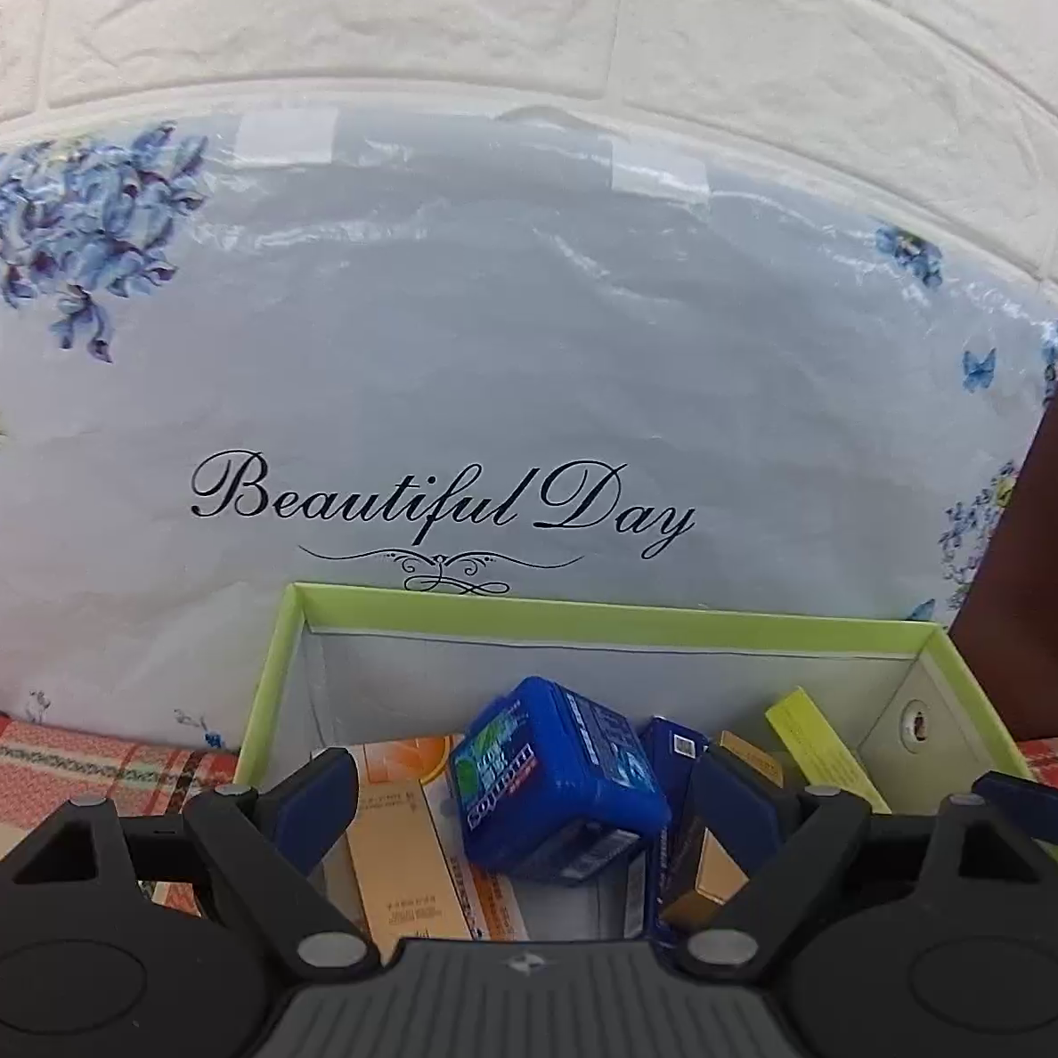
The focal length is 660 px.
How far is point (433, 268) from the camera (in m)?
0.170
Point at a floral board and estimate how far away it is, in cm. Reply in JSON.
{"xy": [446, 368], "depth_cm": 18.7}
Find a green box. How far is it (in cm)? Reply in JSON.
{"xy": [598, 608], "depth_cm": 24.0}
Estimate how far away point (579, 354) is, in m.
0.188
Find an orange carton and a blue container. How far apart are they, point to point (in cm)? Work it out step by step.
Orange carton: at (402, 849), depth ~ 20.1 cm
Blue container: at (557, 782), depth ~ 20.3 cm
Difference across the image ~ 5.5 cm
Depth difference = 20.3 - 20.1 = 0.2 cm
Distance = sqrt(difference across the image**2 + depth difference**2) = sqrt(5.5**2 + 0.2**2) = 5.5 cm
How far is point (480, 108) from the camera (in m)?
0.155
